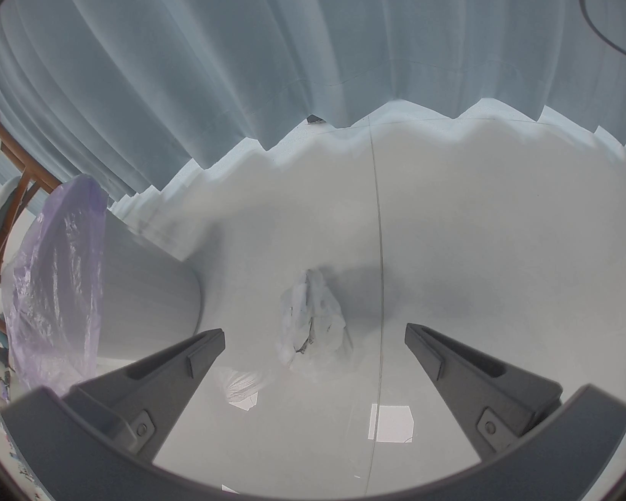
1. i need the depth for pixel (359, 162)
The depth is 32.9 cm.
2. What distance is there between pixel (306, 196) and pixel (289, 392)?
The distance is about 28.6 cm.
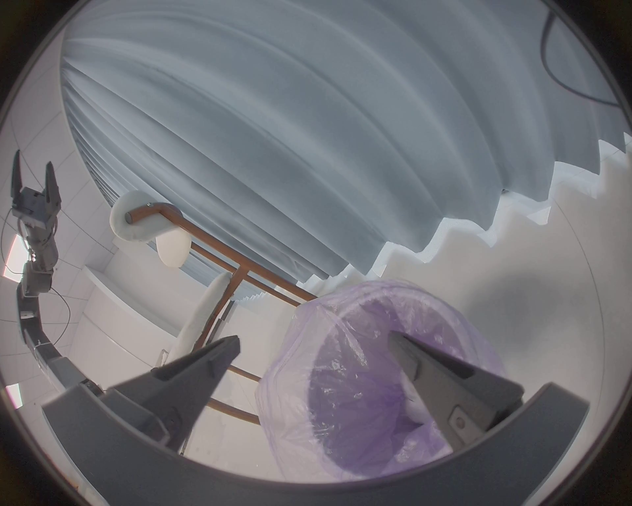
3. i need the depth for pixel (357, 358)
The depth is 22.4 cm.
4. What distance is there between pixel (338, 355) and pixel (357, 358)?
The distance is about 2.8 cm.
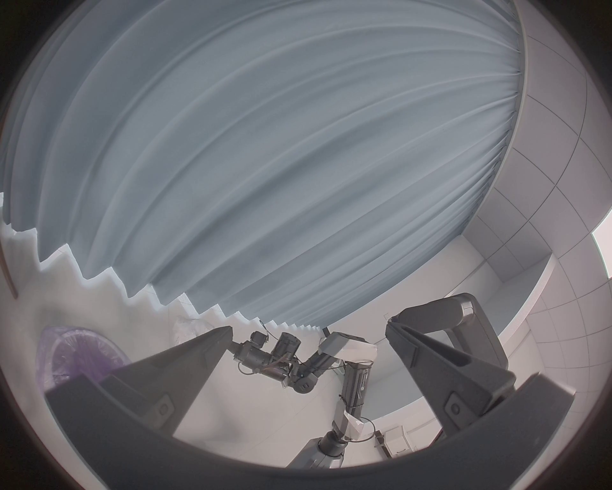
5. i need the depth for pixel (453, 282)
The depth is 173.6 cm.
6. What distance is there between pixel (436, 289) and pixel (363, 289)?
The distance is about 120.7 cm.
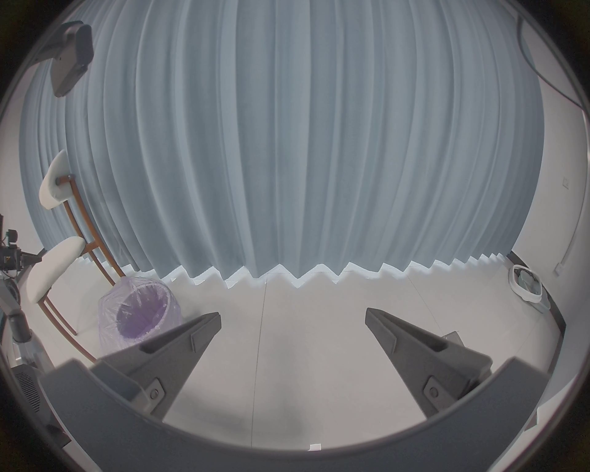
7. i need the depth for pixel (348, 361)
The depth is 42.9 cm.
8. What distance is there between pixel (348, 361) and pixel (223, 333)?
The distance is about 47.7 cm.
